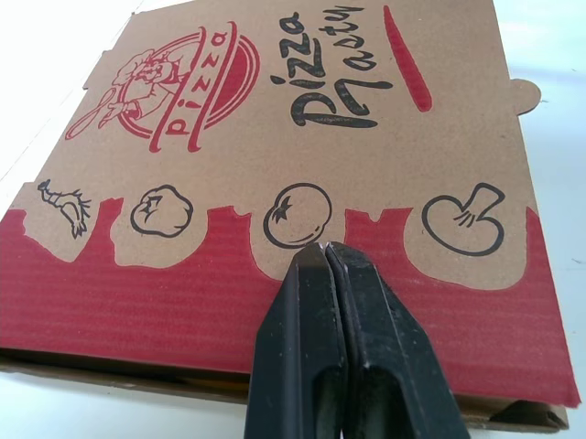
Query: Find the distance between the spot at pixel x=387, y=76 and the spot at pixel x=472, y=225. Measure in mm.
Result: 67 mm
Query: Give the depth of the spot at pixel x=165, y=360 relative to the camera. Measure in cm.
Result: 9.8 cm
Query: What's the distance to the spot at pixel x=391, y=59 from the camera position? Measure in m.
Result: 0.139 m
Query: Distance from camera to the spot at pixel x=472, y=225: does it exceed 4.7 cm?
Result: yes
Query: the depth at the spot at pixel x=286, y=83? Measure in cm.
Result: 14.3 cm
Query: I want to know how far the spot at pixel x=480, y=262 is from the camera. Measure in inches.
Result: 3.7 in
